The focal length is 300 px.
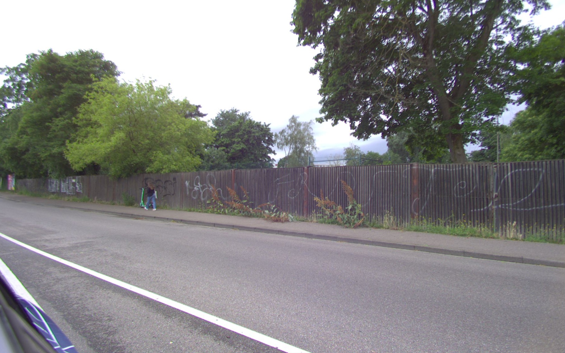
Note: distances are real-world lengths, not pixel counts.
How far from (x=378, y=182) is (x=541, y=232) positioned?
4268 millimetres

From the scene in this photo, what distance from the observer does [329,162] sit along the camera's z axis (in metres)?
16.0

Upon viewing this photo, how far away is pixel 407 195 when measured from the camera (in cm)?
945

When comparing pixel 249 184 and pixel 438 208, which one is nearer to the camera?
pixel 438 208

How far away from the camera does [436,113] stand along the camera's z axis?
54.1ft

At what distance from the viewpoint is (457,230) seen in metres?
8.34

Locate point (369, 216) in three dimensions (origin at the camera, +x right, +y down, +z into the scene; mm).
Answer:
(2937, 1334, 10063)

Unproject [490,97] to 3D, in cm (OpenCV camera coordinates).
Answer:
(916, -338, 1315)

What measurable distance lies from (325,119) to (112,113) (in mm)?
12431

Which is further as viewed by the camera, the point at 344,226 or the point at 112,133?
the point at 112,133

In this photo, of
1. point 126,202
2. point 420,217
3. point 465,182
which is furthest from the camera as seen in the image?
point 126,202

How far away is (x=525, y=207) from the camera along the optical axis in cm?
781

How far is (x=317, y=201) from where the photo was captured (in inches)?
403

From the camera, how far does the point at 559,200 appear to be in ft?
24.4

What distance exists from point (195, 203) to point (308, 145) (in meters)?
65.2

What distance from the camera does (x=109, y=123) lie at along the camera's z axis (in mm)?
17472

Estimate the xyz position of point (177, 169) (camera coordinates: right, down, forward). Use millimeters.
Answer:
(-6172, -411, 17178)

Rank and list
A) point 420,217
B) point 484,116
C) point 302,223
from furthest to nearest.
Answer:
point 484,116
point 302,223
point 420,217

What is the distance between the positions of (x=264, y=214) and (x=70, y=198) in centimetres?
2241

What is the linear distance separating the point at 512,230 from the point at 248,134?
64.3m

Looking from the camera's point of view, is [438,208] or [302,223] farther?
[302,223]

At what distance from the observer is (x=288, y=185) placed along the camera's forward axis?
1206 centimetres

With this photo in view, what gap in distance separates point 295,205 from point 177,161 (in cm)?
970
